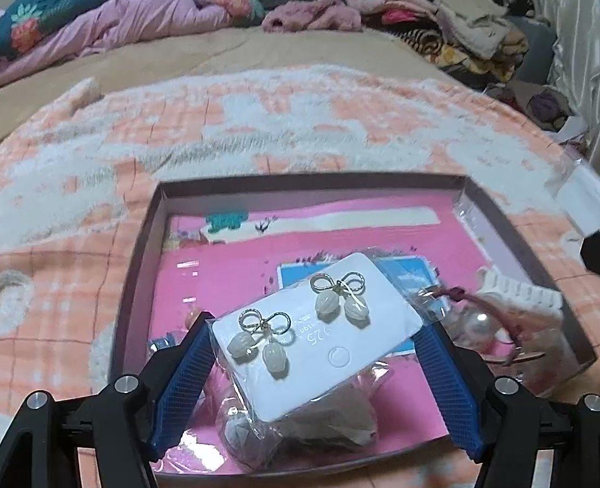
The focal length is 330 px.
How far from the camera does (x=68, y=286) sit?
0.719 ft

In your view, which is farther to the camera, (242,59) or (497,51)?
(497,51)

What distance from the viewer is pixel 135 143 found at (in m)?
0.39

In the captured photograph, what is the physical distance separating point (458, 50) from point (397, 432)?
174.7cm

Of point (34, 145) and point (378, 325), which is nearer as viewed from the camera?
point (378, 325)

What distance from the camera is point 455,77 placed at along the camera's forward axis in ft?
4.59

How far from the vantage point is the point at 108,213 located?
282 millimetres

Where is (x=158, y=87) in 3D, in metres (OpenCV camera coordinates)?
(-0.287, -0.311, 0.574)

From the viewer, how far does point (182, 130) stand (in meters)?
0.42

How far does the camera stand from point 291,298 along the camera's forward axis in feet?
0.38

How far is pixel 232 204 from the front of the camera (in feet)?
0.96

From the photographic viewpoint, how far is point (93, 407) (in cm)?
6.3

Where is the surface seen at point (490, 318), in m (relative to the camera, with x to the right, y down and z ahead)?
(0.116, 0.047, 0.178)

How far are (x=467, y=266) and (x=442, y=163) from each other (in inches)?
7.31

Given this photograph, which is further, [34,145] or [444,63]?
[444,63]

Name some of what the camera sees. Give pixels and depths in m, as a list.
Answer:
- box tray [136, 270]: 0.208 m
- white comb-like clip [524, 295]: 0.197 m
- white earring card [316, 333]: 0.108 m

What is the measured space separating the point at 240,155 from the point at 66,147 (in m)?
0.28

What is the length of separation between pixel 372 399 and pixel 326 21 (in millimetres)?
1422
